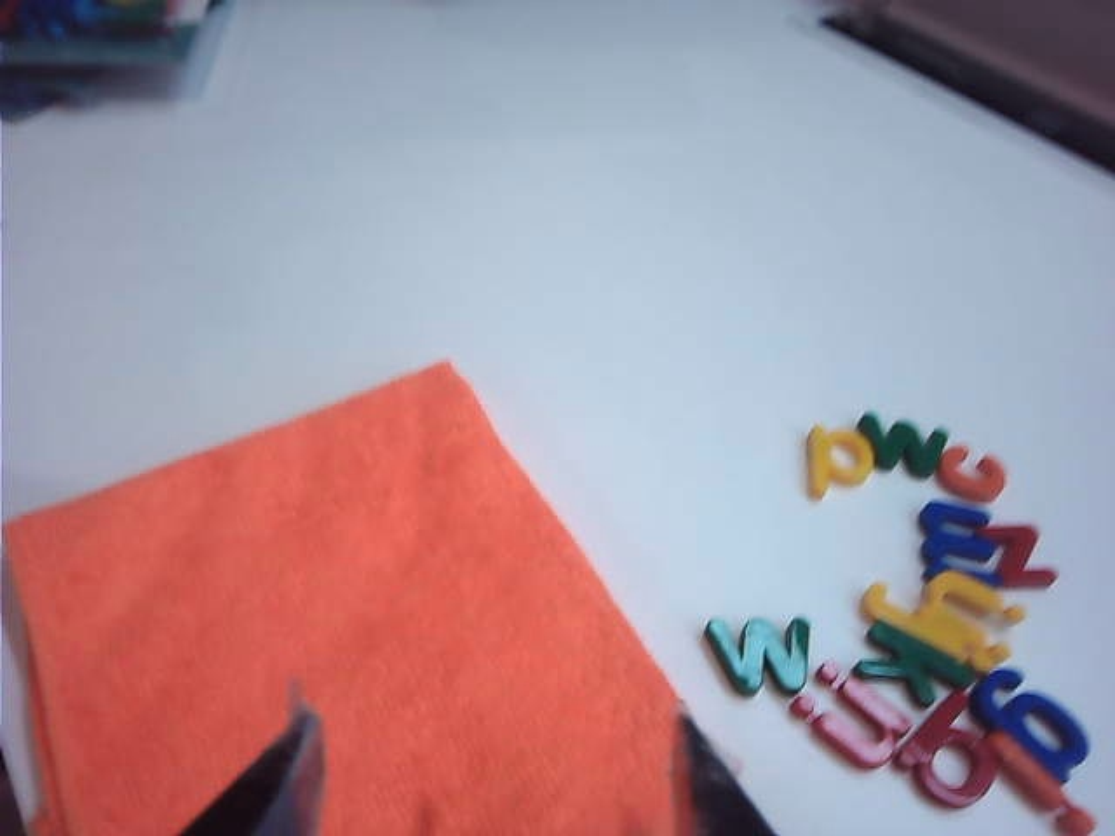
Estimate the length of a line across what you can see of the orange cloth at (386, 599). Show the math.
Physical span ≈ 17.5 cm
Edge pixels: (14, 599), (610, 599)
Span in pixels = 610 − 14 = 596 px
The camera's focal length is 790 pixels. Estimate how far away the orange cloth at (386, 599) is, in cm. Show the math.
Distance from the camera = focal length × physical span / span in pixels = 790 × 17.5 / 596 = 23.2 cm
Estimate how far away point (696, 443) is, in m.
0.304
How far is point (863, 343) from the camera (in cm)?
34.5
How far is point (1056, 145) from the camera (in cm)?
46.5
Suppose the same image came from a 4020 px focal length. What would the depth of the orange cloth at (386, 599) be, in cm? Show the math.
Distance from the camera = focal length × physical span / span in pixels = 4020 × 17.5 / 596 = 118.0 cm
